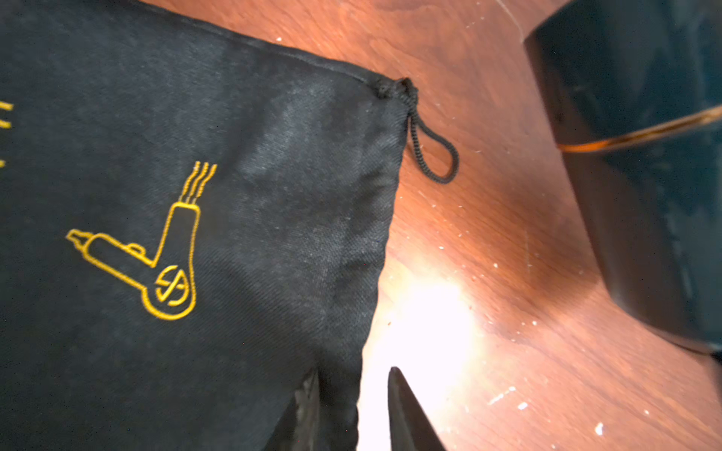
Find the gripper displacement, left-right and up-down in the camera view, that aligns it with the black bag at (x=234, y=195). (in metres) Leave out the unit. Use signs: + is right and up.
(-0.053, +0.051)
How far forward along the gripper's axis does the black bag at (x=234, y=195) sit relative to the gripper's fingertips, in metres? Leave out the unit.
0.044
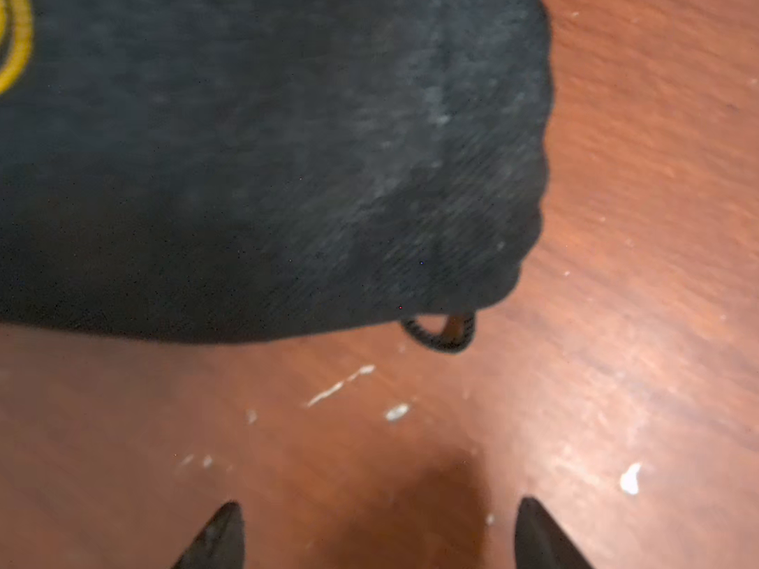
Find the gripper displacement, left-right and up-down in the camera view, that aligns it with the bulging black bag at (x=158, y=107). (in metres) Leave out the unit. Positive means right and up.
(-0.053, +0.066)
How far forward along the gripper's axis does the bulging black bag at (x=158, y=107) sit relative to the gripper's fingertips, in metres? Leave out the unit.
0.051
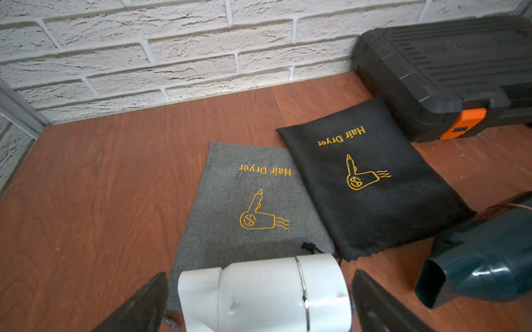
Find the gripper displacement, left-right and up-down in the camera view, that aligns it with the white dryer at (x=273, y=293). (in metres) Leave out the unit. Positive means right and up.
(+0.010, -0.080)
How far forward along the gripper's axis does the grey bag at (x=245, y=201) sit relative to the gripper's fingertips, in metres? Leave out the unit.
0.177
